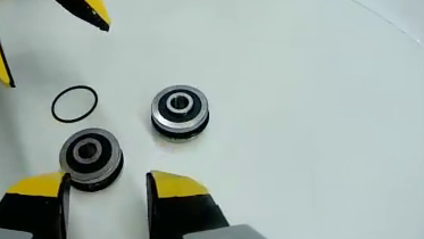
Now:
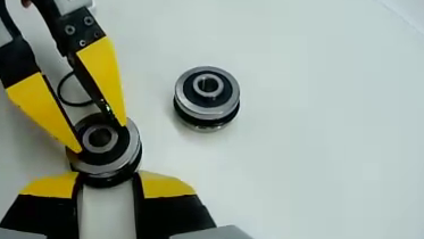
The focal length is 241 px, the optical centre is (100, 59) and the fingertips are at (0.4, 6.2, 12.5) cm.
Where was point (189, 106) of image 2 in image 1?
[163, 122]
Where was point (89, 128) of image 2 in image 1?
[78, 142]
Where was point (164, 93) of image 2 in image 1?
[143, 110]
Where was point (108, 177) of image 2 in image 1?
[94, 183]
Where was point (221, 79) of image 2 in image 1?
[191, 96]
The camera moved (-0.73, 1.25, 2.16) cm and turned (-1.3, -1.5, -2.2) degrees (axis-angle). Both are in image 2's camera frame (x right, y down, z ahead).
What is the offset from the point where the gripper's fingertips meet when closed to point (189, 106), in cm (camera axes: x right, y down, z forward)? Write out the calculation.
Same point in image 1: (163, 122)
Lens distortion: too large to triangulate
Depth by eye ≈ 13.1 cm
Right of the camera ≈ 5.1 cm
Down from the camera ≈ 2.7 cm
Offset = (right, down, depth) − fingertips = (5.1, 2.7, 13.1) − (0.4, 6.2, 12.5) = (4.7, -3.5, 0.6) cm
Would the fingertips close on that exact spot? no
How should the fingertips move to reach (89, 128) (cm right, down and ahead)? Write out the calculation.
Same point in image 1: (78, 142)
Lens distortion: small
With the camera's turn undone = (78, 142) rotated by (1.3, 1.5, 2.2) degrees = (81, 135)
Disparity in x = 81 − 89 = -8 px, too small to triangulate
Depth by eye ≈ 13.2 cm
Right of the camera = (x − centre x) × depth ÷ focal length = (89 − 100) × 13.2 ÷ 241 = -0.6 cm
Down from the camera = (y − centre y) × depth ÷ focal length = (128 − 59) × 13.2 ÷ 241 = 3.8 cm
Offset = (right, down, depth) − fingertips = (-0.6, 3.8, 13.2) − (0.4, 6.2, 12.5) = (-1.0, -2.4, 0.7) cm
Would the fingertips close on that exact spot? no
